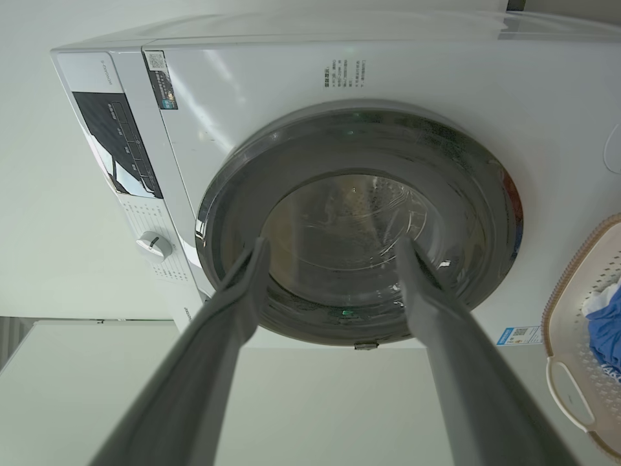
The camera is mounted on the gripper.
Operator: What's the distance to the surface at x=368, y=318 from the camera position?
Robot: From where the picture was taken, the surface at x=368, y=318 is about 25.0 inches away.
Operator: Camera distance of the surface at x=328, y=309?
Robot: The depth of the surface at x=328, y=309 is 25.0 inches.
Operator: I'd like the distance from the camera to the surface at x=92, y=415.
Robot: The depth of the surface at x=92, y=415 is 50.7 inches.
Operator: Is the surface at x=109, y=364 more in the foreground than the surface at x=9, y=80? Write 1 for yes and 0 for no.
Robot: 0
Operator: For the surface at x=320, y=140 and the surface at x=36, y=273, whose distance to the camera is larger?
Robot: When the surface at x=320, y=140 and the surface at x=36, y=273 are compared by camera distance, the farther is the surface at x=36, y=273.
